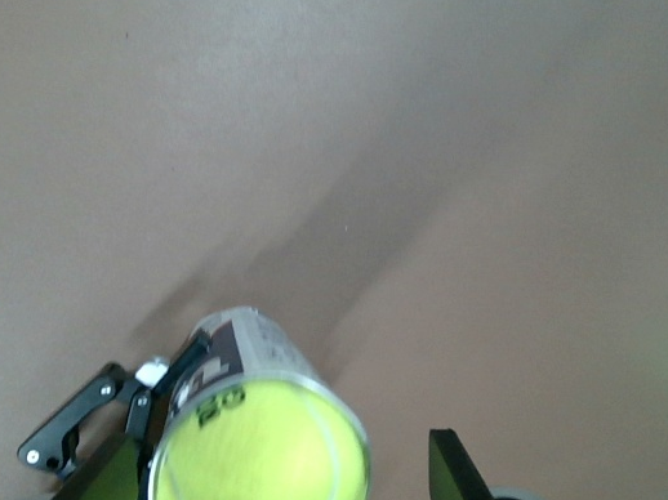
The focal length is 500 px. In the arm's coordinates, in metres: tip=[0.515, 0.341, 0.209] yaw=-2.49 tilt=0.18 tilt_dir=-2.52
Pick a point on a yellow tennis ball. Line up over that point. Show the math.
Yellow tennis ball: at (252, 476)
Where the gripper would land: (278, 422)
Gap right in the image ≈ -0.011 m
Gap up in the image ≈ -0.017 m
Image right, in the arm's axes = (cos(yaw), sin(yaw)) = (cos(-2.49), sin(-2.49)) = (-0.795, -0.606)
Image up, in the arm's axes = (-sin(yaw), cos(yaw)) = (0.606, -0.795)
Move = gap right · image right + gap up · image up = -0.011 · (-0.795, -0.606) + (-0.017) · (0.606, -0.795) = (-0.002, 0.020) m
Target = tip + move = (0.515, 0.341) + (-0.002, 0.020) = (0.513, 0.361) m
Length of the move = √((-0.002)² + 0.020²) = 0.02010 m
Lined up already (within 0.02 m)? 0.02010 ≥ 0.02, so no
